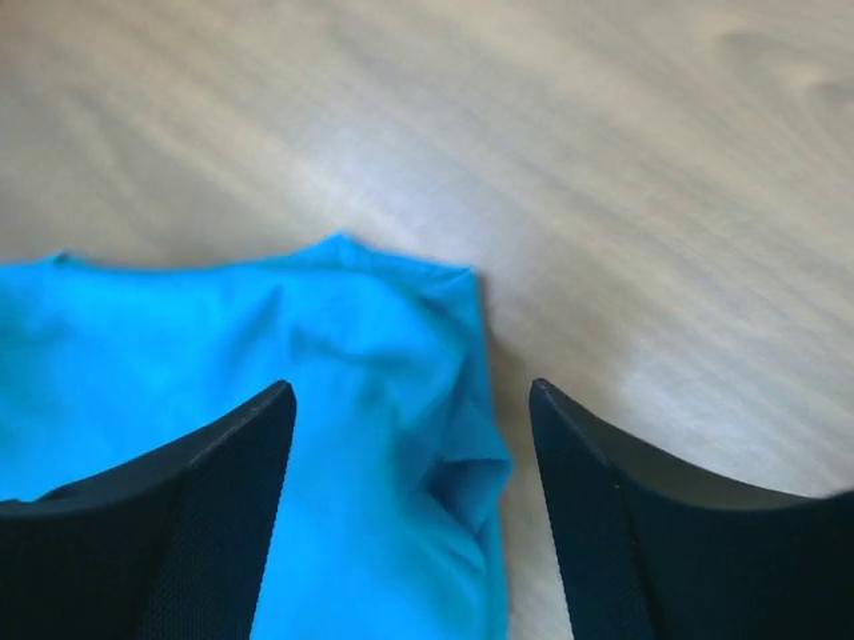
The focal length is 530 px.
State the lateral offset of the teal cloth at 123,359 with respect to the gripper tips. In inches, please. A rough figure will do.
About 5 inches to the left.
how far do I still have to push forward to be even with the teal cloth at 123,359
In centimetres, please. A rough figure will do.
Approx. 6 centimetres.
